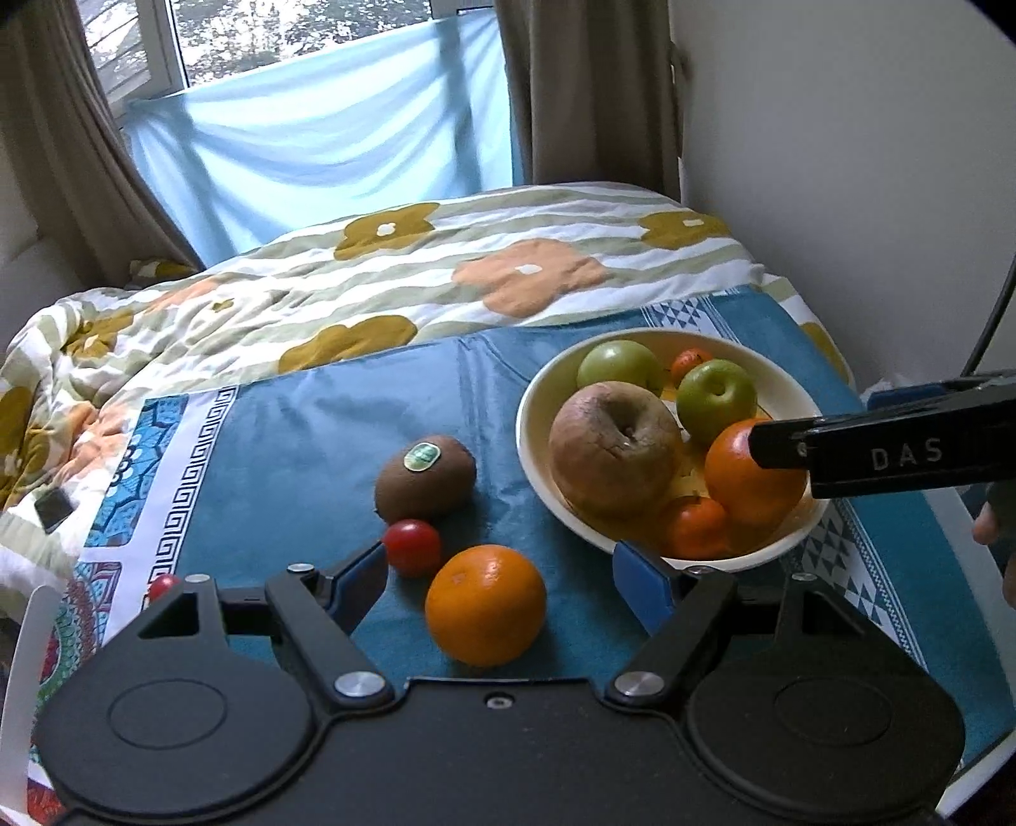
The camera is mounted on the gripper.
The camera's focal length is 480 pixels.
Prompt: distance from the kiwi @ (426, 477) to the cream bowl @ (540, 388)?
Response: 9.7 centimetres

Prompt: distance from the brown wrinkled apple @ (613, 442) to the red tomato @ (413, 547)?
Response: 11.9 centimetres

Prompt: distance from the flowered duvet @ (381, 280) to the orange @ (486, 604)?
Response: 87.0 centimetres

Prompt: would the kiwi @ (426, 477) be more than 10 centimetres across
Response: no

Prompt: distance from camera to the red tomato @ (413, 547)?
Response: 24.9 centimetres

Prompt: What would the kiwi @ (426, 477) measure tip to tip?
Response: 6.7 centimetres

